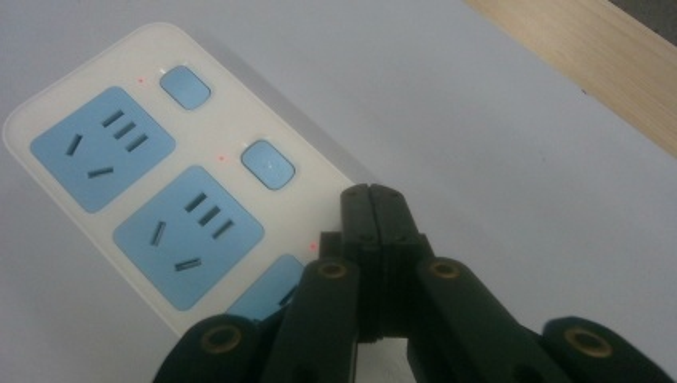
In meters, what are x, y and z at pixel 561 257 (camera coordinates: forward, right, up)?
(0.146, 0.094, -0.028)

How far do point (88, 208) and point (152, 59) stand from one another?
0.057m

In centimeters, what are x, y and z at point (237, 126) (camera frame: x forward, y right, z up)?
(12.0, -3.5, 2.2)

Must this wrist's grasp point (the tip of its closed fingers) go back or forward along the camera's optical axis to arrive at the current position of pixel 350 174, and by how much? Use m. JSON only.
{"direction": "forward", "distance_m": 0.037}

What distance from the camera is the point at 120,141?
11.5 cm

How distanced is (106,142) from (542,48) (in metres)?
0.222

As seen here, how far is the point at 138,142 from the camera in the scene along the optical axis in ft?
0.377

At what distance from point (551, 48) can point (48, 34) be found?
260 mm

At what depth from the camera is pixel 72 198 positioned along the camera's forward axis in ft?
0.354

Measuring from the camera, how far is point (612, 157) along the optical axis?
0.162 meters

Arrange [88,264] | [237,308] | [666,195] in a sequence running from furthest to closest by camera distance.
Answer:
[666,195], [88,264], [237,308]

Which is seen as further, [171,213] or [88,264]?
[88,264]

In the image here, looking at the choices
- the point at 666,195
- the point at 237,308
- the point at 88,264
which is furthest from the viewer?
the point at 666,195

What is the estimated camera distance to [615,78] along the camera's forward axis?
0.648 ft

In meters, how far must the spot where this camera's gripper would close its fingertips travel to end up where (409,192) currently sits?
0.043

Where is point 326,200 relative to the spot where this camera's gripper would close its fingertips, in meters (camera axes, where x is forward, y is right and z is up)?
(0.002, -0.013, 0.004)

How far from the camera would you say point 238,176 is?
0.375 ft

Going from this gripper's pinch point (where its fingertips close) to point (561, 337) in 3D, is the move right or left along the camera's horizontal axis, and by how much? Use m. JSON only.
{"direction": "right", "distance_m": 0.027}

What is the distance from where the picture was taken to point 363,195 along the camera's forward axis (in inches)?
3.86

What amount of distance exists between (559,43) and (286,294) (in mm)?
210

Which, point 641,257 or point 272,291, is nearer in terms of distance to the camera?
point 272,291

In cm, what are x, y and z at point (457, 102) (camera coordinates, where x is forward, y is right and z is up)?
(16.4, 5.7, 4.2)

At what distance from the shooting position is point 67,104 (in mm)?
118

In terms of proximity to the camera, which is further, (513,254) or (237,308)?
(513,254)

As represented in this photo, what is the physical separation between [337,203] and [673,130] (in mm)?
203

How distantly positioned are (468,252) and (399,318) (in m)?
0.074

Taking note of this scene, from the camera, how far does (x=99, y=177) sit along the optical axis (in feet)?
0.362
